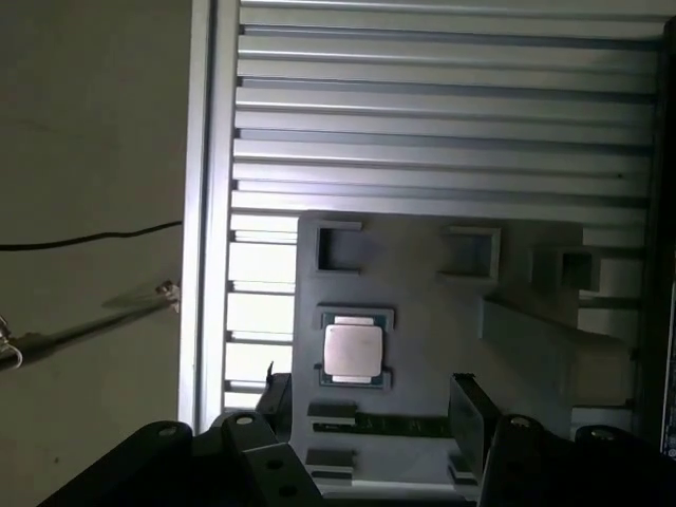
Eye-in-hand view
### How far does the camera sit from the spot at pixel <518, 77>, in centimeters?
31.8 centimeters

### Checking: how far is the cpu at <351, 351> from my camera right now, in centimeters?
30.6 centimeters

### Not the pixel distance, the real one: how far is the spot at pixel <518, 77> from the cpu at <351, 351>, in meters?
0.244 meters

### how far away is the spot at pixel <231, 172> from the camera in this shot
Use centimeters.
32.7 centimeters

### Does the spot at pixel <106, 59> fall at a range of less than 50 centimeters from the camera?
No

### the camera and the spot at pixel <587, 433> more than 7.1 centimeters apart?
Yes

